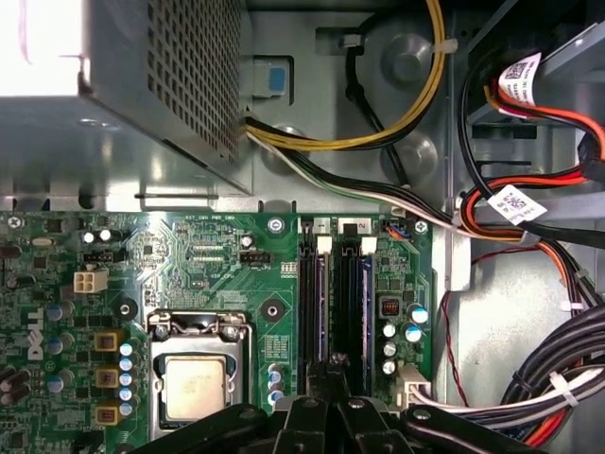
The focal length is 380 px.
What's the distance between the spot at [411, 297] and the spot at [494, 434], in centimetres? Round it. 10 centimetres
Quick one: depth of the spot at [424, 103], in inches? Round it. 6 inches
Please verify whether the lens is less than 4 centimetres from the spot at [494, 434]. No
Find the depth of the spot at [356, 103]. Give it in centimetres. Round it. 20 centimetres
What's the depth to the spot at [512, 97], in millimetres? 135 millimetres
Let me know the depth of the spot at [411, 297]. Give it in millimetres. 185 millimetres
